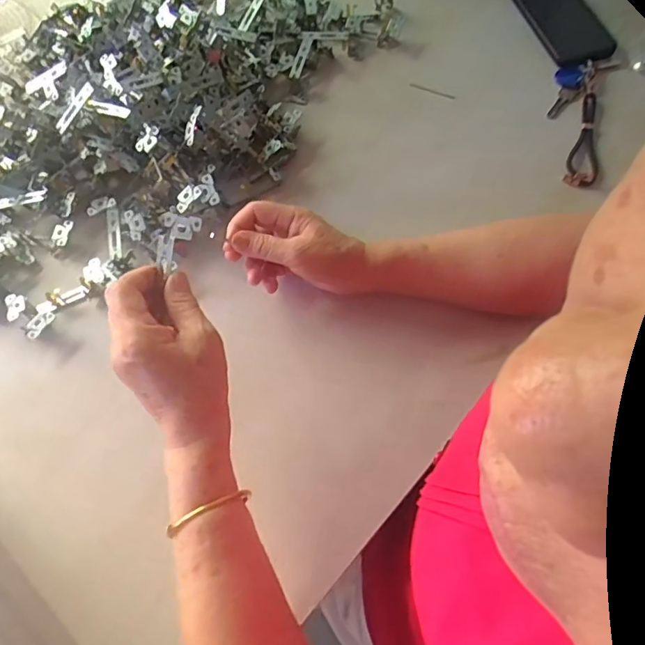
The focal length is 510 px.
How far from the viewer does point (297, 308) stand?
0.531 metres

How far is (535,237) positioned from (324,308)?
0.704ft

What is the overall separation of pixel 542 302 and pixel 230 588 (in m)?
0.376

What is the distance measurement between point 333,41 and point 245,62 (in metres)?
0.128

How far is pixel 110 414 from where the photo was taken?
0.522 meters

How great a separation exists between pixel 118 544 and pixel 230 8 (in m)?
0.665

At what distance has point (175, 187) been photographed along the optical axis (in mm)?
569

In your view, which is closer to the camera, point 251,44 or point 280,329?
point 280,329

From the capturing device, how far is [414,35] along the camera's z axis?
0.704m

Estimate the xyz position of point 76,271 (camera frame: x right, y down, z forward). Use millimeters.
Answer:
(-285, -59, 590)

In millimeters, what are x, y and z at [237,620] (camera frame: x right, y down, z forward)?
(-57, 200, 341)

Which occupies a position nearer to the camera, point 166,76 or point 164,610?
point 164,610

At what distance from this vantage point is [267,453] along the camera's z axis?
484 millimetres

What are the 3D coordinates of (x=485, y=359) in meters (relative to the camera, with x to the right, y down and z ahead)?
(0.163, 0.037, 0.511)

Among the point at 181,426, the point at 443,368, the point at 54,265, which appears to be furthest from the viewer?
the point at 54,265

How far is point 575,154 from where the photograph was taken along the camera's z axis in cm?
58.9

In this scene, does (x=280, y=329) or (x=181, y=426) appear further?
(x=280, y=329)

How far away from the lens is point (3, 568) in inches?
17.99

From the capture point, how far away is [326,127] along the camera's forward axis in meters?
0.642

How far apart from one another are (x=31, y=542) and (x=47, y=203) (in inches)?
14.60

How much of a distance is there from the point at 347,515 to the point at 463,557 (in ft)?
0.577

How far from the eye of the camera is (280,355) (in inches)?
20.60

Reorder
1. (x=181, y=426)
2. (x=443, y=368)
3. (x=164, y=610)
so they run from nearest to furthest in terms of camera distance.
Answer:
(x=181, y=426) < (x=164, y=610) < (x=443, y=368)
